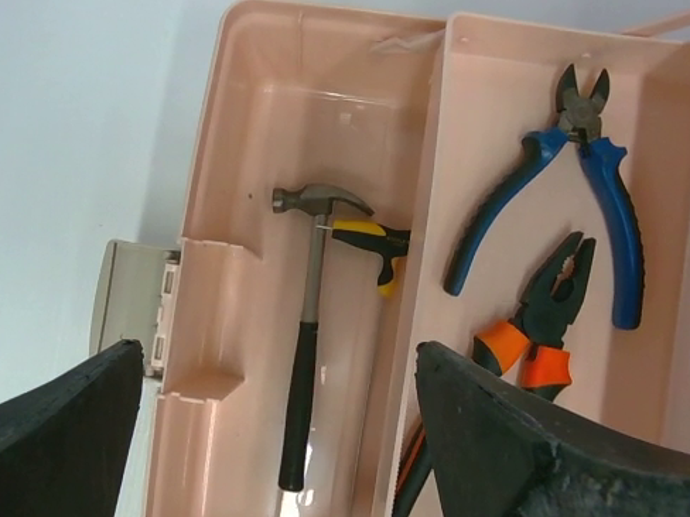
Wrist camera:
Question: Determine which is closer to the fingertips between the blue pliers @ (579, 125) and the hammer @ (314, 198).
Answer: The blue pliers

